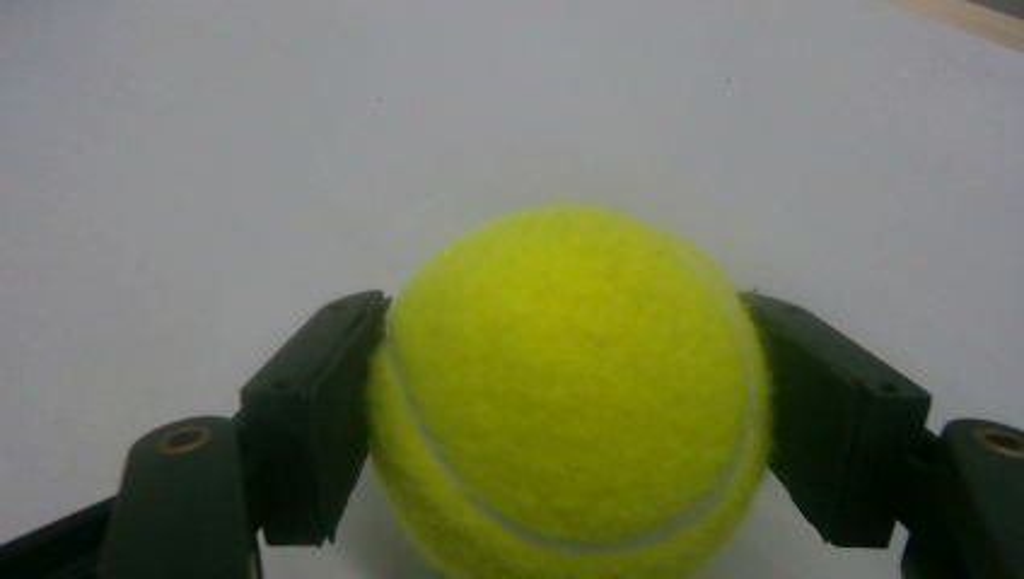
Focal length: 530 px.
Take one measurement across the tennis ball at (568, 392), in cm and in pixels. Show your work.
Real size ≈ 6.7 cm
Endpoints: (368, 392), (766, 392)
Size in pixels = 766 − 368 = 398 px
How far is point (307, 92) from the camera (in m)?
0.194
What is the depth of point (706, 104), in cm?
20.5
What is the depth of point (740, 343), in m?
0.088
